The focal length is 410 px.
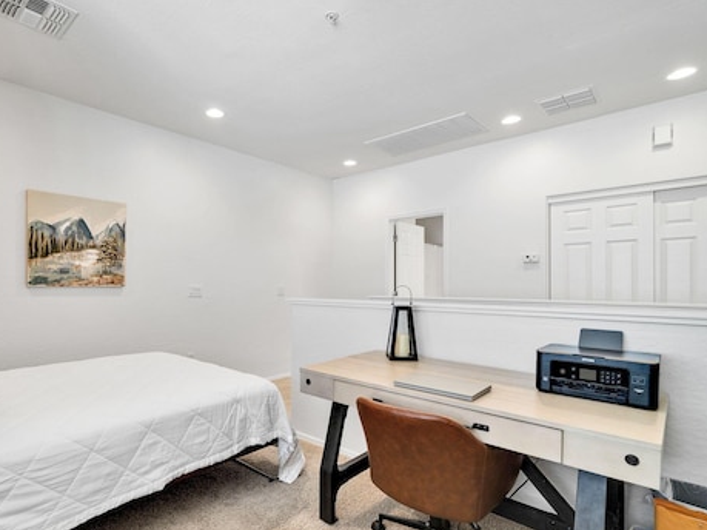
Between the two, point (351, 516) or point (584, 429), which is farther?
point (351, 516)

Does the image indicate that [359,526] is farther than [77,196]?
No

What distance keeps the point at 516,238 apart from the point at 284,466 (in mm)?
3202

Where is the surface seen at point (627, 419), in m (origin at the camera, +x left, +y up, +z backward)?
(-0.87, -0.51, -1.45)

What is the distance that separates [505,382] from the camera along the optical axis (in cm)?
190

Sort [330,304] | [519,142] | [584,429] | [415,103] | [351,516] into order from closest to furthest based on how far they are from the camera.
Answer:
[584,429], [351,516], [330,304], [415,103], [519,142]

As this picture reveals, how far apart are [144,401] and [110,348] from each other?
184 cm

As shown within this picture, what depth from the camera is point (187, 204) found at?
4.02m

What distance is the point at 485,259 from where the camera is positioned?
452 centimetres

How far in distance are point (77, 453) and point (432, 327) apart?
6.07 ft

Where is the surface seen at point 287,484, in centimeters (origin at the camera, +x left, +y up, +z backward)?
(39, -127, -228)

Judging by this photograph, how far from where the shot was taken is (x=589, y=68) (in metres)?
3.14

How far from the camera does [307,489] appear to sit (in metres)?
2.25

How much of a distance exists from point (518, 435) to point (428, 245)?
189 inches

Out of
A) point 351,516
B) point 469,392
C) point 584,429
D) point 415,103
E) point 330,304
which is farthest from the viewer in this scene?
point 415,103

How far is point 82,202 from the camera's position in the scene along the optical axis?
3.18 metres

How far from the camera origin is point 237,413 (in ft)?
6.87

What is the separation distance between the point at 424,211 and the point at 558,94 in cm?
179

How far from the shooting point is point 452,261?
4.72m

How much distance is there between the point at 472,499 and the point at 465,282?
3.32 metres

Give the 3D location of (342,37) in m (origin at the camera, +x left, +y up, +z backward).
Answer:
(0.09, 1.36, -2.58)

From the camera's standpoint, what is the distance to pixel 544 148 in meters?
4.28

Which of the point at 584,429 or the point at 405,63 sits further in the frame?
the point at 405,63
